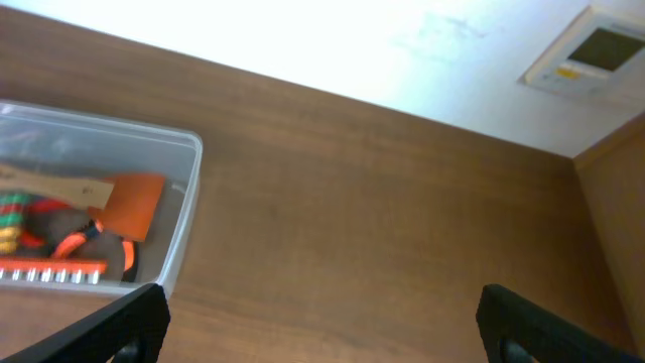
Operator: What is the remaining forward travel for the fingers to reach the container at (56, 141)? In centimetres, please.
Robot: 30.7 cm
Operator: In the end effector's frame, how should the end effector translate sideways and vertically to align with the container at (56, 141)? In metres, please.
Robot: 0.324 m to the left and 0.050 m down
